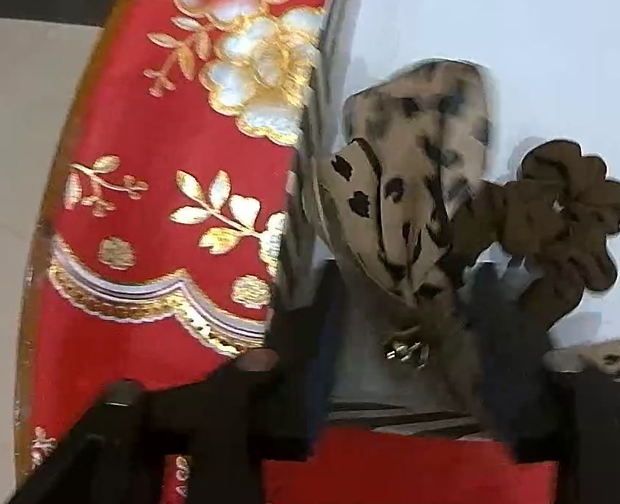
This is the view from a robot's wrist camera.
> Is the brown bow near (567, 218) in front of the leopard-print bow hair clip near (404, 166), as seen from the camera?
no
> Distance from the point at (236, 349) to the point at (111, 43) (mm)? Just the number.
121
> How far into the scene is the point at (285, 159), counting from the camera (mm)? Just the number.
158
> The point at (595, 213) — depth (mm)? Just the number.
123
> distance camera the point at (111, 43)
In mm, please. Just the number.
153
